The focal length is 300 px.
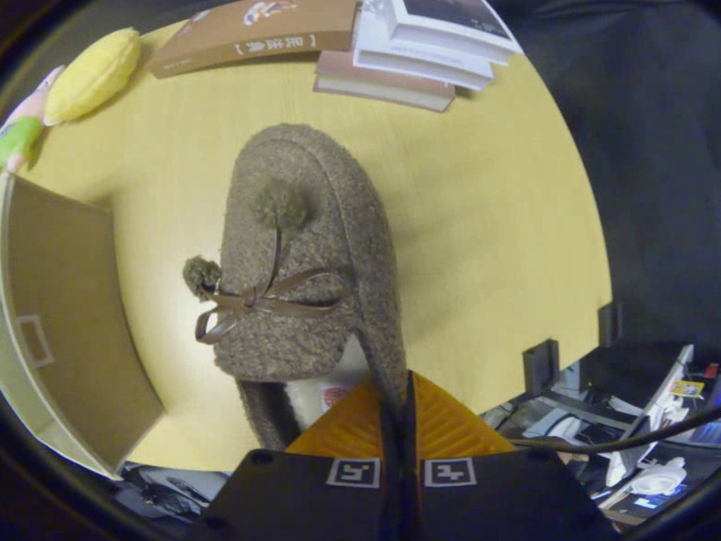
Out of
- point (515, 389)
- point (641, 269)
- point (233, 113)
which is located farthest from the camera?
point (641, 269)

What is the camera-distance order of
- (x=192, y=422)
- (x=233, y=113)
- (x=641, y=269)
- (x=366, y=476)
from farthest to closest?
1. (x=641, y=269)
2. (x=233, y=113)
3. (x=192, y=422)
4. (x=366, y=476)

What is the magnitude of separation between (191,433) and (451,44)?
1.859 feet

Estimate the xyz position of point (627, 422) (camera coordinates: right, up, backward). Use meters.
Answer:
(0.899, -0.640, -0.588)

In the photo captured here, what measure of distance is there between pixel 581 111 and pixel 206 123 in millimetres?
1034

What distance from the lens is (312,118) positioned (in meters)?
0.293

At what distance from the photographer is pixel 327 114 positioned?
0.297 m

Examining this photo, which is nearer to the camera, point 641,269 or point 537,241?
point 537,241

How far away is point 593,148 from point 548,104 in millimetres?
509

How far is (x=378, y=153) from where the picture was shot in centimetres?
30.4

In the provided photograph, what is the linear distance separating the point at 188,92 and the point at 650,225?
1.112 metres

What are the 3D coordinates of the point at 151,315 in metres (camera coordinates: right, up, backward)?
(-0.212, -0.052, -0.243)

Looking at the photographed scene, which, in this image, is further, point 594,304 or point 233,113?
point 594,304

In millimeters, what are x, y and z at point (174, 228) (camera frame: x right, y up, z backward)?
(-188, 46, -255)

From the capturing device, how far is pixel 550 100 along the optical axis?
1.258 ft

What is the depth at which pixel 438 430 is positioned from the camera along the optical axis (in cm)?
8.7

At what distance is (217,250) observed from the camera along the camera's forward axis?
0.862 ft

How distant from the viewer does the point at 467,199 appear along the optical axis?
319 mm

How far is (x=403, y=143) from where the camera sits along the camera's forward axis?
311 millimetres

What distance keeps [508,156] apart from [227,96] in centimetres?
37.4

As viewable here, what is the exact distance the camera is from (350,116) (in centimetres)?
30.2

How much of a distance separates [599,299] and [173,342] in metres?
0.569

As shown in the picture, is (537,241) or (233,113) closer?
(233,113)
